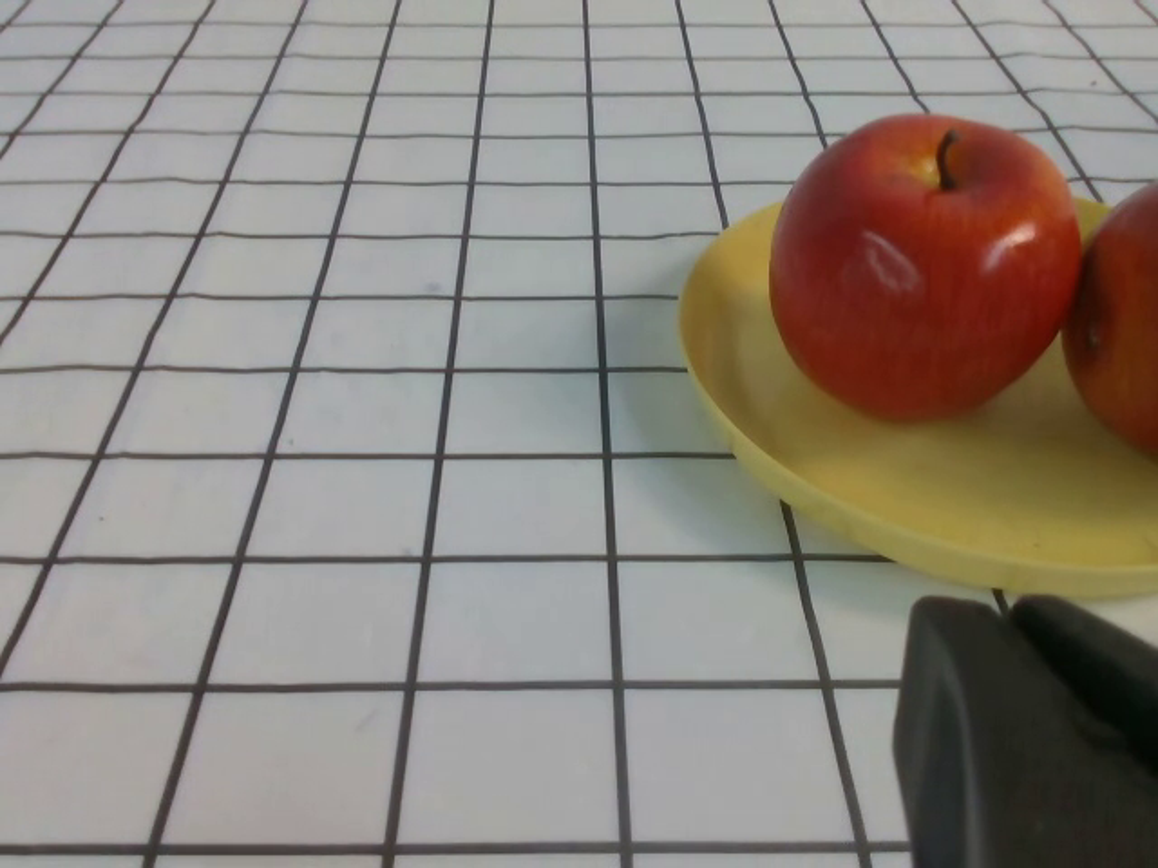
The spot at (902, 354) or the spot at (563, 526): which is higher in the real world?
The spot at (902, 354)
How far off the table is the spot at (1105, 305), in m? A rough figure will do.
0.05 m
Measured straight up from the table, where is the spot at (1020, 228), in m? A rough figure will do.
0.07 m
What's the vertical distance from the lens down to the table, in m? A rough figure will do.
0.21 m
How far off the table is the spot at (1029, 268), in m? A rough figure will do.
0.06 m
